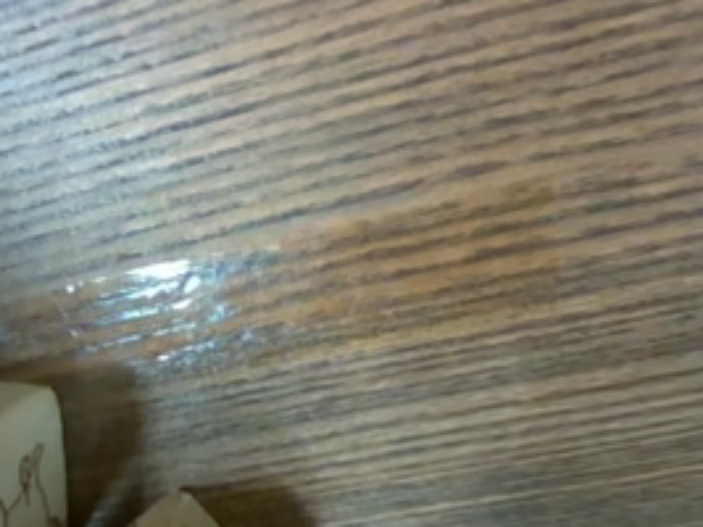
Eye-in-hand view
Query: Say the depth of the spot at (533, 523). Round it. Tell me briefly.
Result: The spot at (533, 523) sits about 12cm away.
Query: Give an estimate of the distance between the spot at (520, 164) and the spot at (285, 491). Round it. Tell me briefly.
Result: Close to 6cm.
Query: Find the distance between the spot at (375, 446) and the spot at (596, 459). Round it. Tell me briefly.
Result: Somewhere around 3cm.
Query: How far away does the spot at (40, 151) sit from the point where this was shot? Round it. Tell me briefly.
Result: Somewhere near 13cm.
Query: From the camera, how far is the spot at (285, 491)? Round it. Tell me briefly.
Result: It's about 13cm away.
